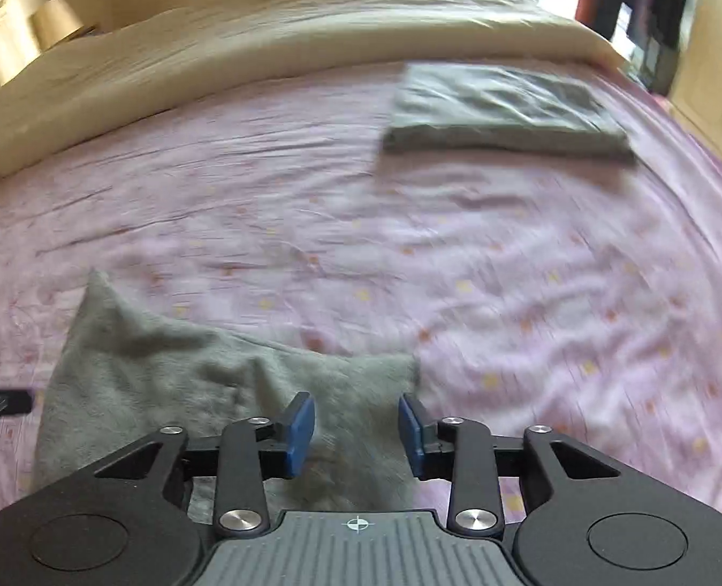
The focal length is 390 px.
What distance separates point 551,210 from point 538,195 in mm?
24

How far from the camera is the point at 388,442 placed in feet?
0.688

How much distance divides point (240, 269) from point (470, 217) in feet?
0.715

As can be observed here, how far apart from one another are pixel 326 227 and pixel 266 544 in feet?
1.100

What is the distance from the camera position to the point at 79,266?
1.273 ft

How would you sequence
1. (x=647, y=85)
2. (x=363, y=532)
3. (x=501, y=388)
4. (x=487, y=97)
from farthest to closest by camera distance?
(x=647, y=85), (x=487, y=97), (x=501, y=388), (x=363, y=532)

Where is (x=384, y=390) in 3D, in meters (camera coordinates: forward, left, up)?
(0.225, -0.014, -0.056)

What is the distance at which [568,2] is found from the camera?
1621 mm

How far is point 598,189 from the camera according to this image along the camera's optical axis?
369mm

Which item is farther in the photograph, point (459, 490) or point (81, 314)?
point (81, 314)

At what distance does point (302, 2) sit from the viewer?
2.660 ft

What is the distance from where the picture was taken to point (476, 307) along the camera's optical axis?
297 mm

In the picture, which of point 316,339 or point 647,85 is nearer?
point 316,339

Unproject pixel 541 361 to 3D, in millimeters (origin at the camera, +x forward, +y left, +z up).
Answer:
(261, -128, -47)

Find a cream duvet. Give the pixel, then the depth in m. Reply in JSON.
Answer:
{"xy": [253, 49], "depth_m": 0.603}

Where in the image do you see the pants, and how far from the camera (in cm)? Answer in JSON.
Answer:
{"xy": [188, 376], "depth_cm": 24.4}

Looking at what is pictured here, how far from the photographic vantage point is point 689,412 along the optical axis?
0.693ft

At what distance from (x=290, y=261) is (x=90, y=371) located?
0.196 meters

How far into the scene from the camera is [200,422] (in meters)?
0.223
